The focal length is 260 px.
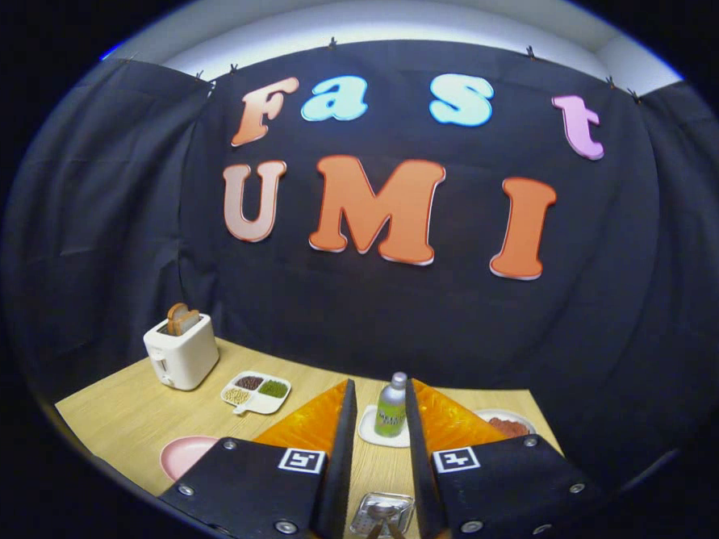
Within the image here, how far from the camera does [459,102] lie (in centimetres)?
52.6

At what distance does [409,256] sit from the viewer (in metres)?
0.666

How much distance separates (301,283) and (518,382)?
77.6 cm

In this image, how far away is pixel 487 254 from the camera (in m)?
0.601

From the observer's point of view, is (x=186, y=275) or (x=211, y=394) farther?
(x=186, y=275)

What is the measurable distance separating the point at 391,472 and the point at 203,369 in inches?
21.98

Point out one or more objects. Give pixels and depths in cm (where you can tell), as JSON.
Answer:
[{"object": "small bottle", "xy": [390, 407], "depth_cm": 41.5}, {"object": "light wood worktop", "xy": [125, 413]}, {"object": "small clear dish", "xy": [383, 512]}, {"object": "white toaster", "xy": [181, 353], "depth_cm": 49.7}, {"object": "pink plate", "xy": [186, 455]}]

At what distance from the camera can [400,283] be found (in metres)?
0.693

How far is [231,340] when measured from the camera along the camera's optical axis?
3.318 feet

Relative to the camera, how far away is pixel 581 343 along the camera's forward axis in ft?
1.805

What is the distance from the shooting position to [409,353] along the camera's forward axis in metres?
0.736

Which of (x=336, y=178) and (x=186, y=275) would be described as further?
(x=186, y=275)

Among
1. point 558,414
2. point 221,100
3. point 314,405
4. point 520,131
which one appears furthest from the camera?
point 221,100

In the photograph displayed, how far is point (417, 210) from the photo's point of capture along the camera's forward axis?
2.058 feet

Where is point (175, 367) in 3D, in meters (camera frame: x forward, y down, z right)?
(0.484, 0.266, -0.455)

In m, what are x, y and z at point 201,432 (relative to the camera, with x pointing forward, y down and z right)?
(0.385, 0.396, -0.356)

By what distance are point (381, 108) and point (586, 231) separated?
667 mm

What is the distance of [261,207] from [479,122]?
69.5 cm
